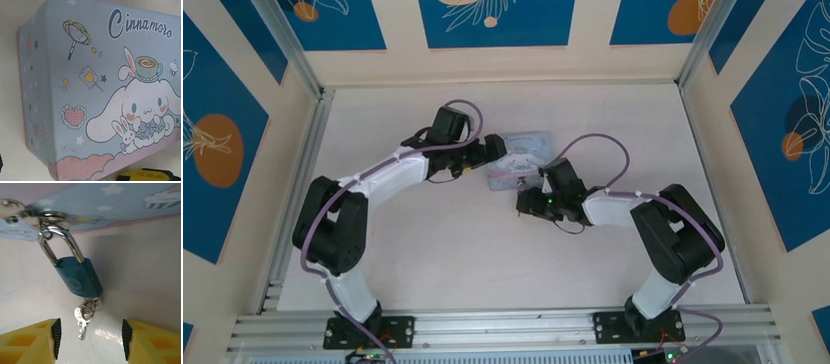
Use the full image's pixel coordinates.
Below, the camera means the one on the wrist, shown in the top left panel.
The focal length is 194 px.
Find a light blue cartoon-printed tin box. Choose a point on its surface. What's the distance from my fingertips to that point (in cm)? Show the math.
Where the fingertips would meet: at (95, 155), depth ≈ 9.4 cm
Light blue cartoon-printed tin box: at (111, 79), depth ≈ 14.5 cm
Ahead = object depth - fingertip depth = 14.5 - 9.4 = 5.1 cm
Right of the fingertips ≈ 1.3 cm
Down from the fingertips ≈ -3.8 cm
Total distance = √(ahead² + right² + down²) = √(5.1² + 1.3² + (-3.8)²) = 6.5 cm
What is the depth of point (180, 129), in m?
0.20
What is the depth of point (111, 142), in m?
0.15
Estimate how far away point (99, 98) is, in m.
0.14
